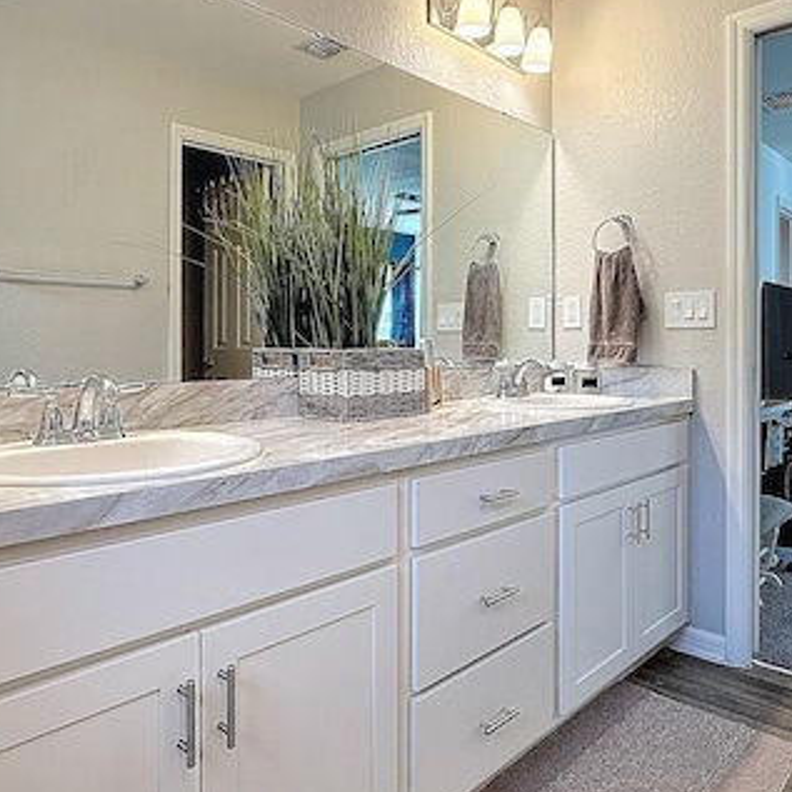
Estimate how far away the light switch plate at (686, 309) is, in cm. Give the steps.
Opposite edges: (663, 309), (715, 309)
Real size: about 16.6 cm
Size in the image = 715 - 663 = 52 px
Focal length: about 700 px
Depth = focal length * real size / size in the image = 700 * 16.6 / 52 = 223.5 cm
